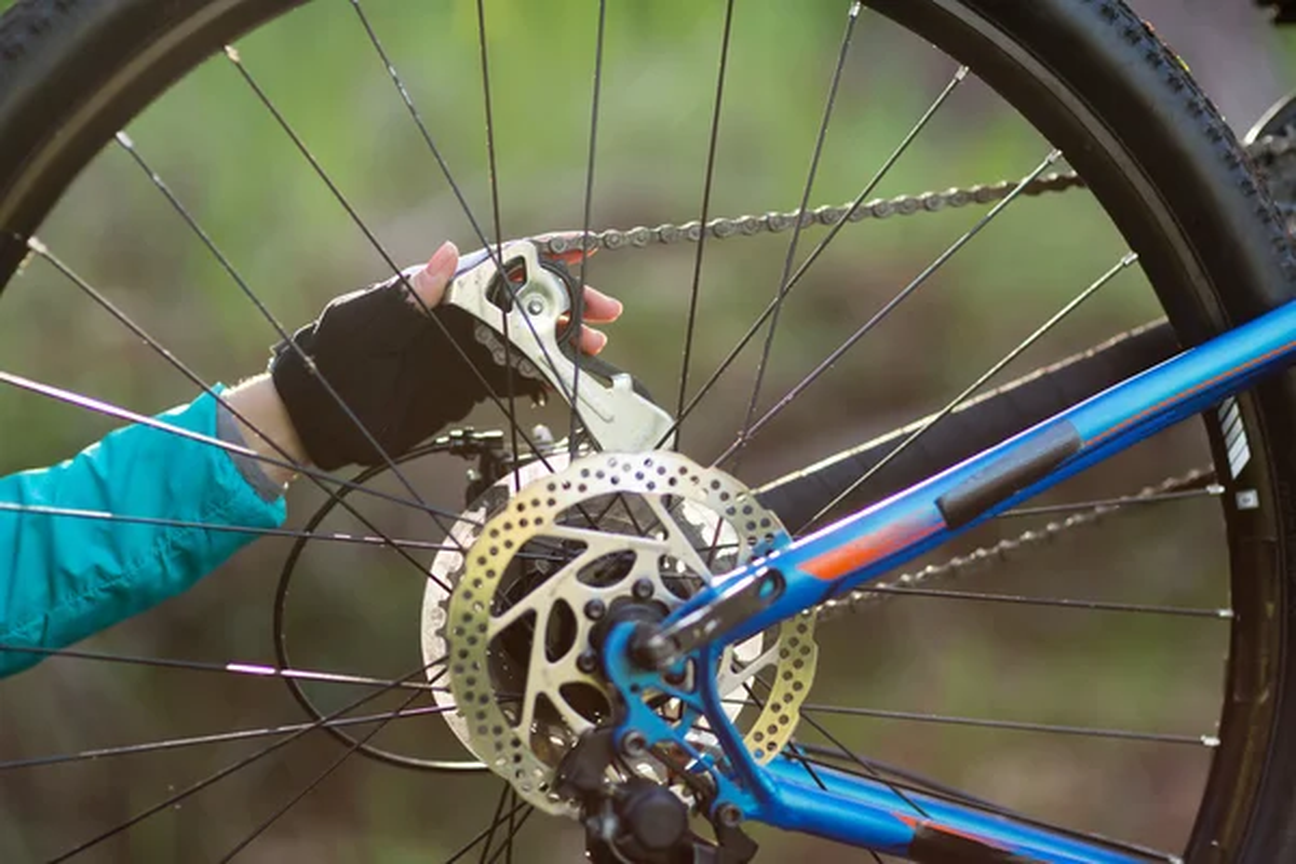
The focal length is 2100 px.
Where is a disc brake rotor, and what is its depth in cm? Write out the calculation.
Pixel: (584, 586)
Edge pixels: (450, 677), (778, 525)
Apparent span = √((778 - 450)² + (677 - 525)²) = 362 px
Actual span ≈ 13.9 cm
Depth = focal length · actual span / apparent span = 2100 · 13.9 / 362 = 80.6 cm
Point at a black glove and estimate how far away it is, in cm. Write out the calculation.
Pixel: (385, 374)
Edge pixels: (279, 394), (541, 383)
Apparent span = √((541 - 279)² + (394 - 383)²) = 262 px
Actual span ≈ 11.8 cm
Depth = focal length · actual span / apparent span = 2100 · 11.8 / 262 = 94.6 cm
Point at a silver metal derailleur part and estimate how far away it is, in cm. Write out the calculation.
Pixel: (543, 348)
Edge pixels: (469, 255), (653, 448)
Apparent span = √((653 - 469)² + (448 - 255)²) = 267 px
Actual span ≈ 11.3 cm
Depth = focal length · actual span / apparent span = 2100 · 11.3 / 267 = 88.9 cm
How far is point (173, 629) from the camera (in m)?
1.178
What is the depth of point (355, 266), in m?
1.186
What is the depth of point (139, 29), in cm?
76.3
